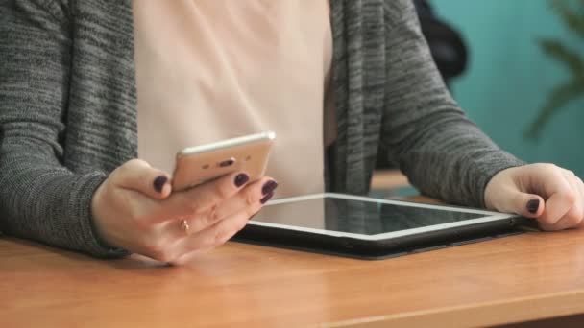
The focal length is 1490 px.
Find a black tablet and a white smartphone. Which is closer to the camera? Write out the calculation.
Black tablet: pixel (370, 225), depth ≈ 135.6 cm
White smartphone: pixel (223, 159), depth ≈ 115.2 cm
Compare the depths: 115.2 < 135.6
Closer to the camera: white smartphone
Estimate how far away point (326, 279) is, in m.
1.184
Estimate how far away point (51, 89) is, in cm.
150.9
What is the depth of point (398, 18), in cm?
179.6
